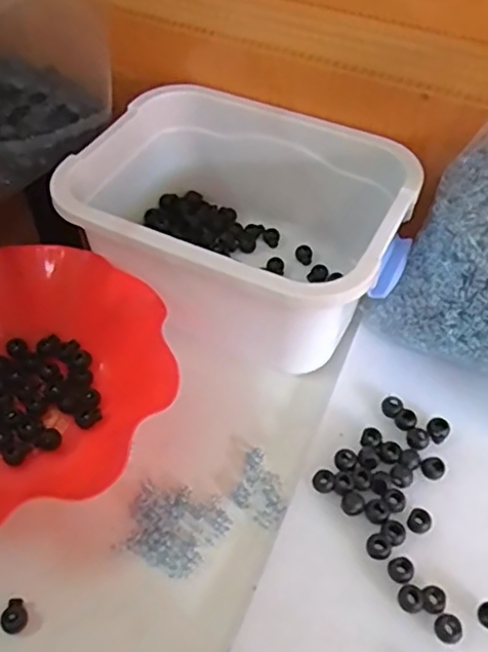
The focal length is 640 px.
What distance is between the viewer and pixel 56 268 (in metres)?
0.50

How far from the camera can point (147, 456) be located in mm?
469

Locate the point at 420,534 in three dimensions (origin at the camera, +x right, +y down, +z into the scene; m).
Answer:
(0.114, 0.134, 0.420)

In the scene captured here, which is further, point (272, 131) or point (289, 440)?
point (272, 131)

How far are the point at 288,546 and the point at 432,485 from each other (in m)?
0.11

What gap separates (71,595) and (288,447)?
0.572ft

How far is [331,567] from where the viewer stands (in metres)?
0.41

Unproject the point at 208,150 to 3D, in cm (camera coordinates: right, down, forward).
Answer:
(-3.2, -16.0, 58.4)

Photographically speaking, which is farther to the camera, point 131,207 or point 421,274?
point 131,207

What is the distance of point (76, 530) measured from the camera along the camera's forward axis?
1.401ft

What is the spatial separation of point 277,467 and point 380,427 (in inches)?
3.14

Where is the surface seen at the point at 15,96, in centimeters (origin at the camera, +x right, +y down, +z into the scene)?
(-20.0, -20.2, 55.9)

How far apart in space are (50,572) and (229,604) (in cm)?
11.5

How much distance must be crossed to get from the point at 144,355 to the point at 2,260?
0.16 meters

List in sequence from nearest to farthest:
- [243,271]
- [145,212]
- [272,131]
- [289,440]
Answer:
1. [243,271]
2. [289,440]
3. [272,131]
4. [145,212]

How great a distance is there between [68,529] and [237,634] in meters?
0.13

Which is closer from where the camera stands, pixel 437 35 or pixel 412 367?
pixel 437 35

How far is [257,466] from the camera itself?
1.521 feet

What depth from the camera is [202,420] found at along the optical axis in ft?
1.63

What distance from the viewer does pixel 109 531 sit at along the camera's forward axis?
0.43 meters

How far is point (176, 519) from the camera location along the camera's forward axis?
17.17 inches

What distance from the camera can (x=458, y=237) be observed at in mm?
456

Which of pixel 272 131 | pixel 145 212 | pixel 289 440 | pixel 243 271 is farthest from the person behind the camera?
pixel 145 212
